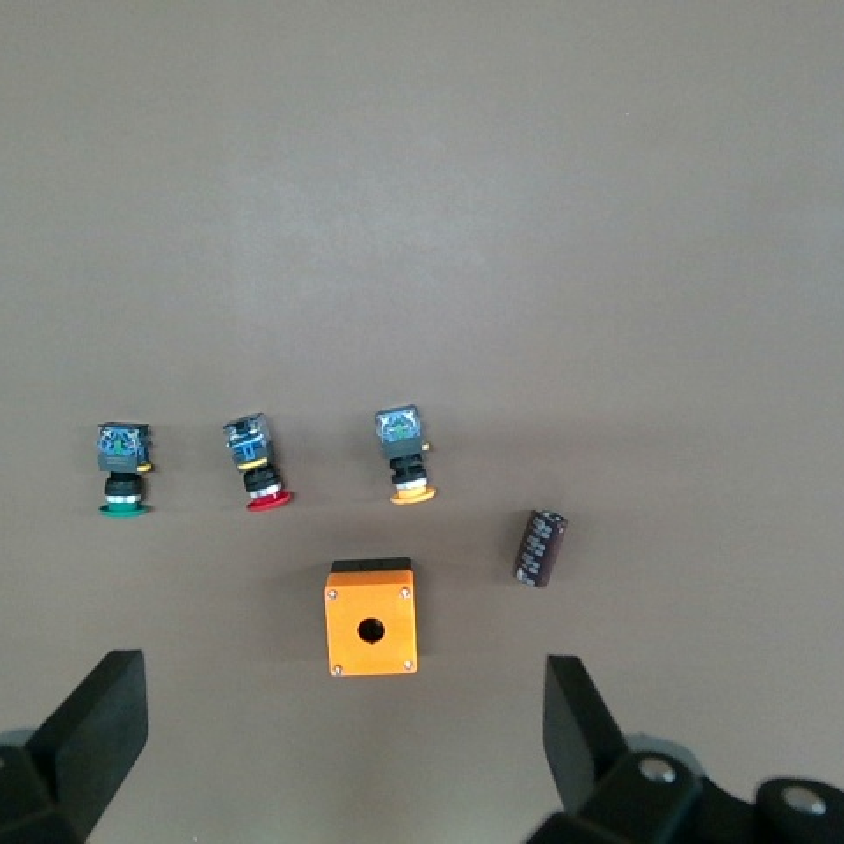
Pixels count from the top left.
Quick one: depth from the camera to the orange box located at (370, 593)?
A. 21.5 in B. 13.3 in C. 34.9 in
A.
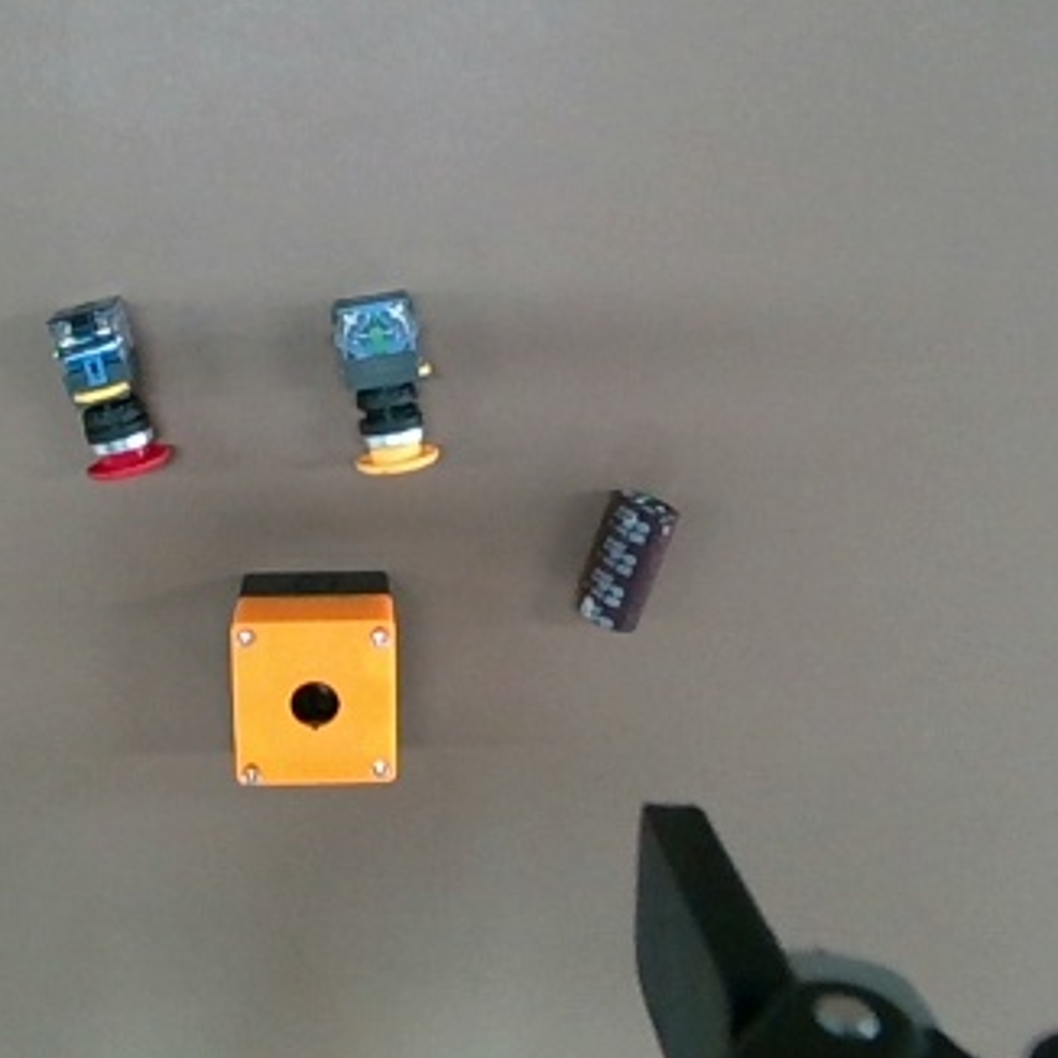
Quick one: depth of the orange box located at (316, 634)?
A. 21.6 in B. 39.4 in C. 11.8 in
A.
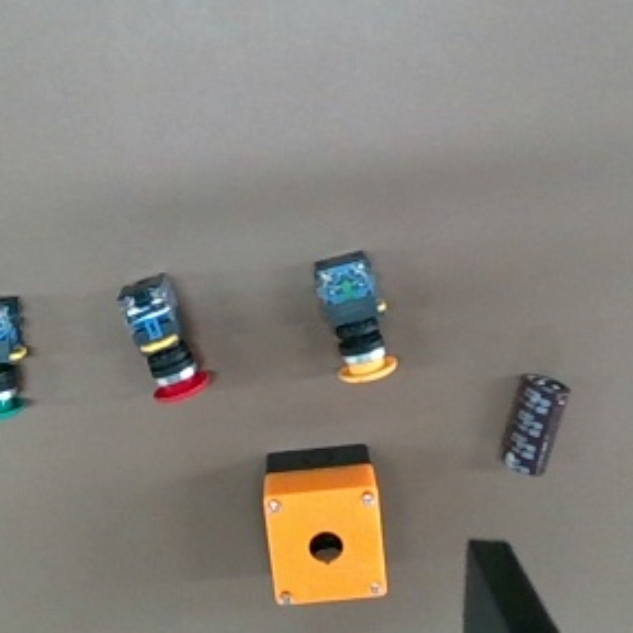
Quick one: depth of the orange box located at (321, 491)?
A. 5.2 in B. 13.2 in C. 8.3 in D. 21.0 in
D.
